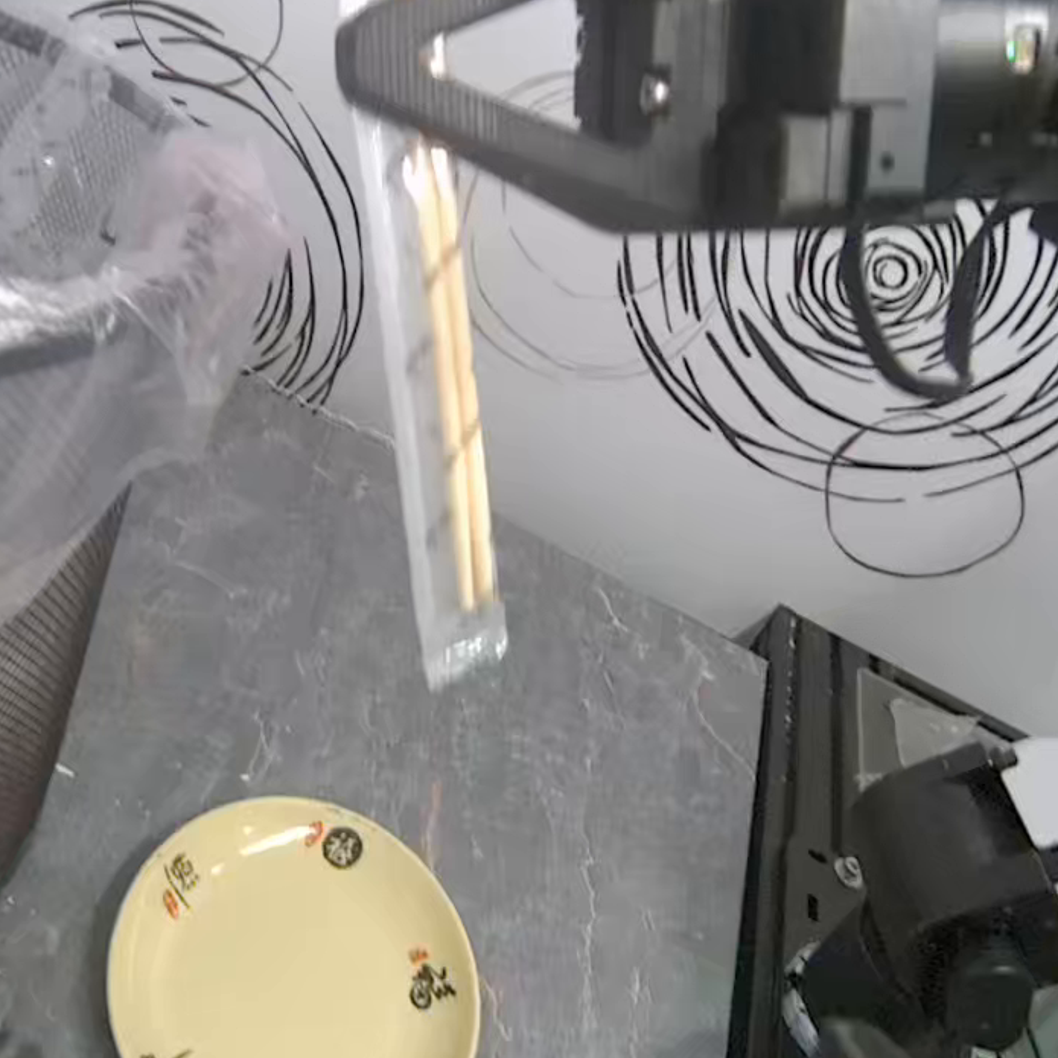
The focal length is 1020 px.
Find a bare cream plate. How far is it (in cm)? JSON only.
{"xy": [297, 991], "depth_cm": 41.6}
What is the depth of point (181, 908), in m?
0.42
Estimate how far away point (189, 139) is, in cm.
32.3
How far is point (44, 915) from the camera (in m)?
0.41
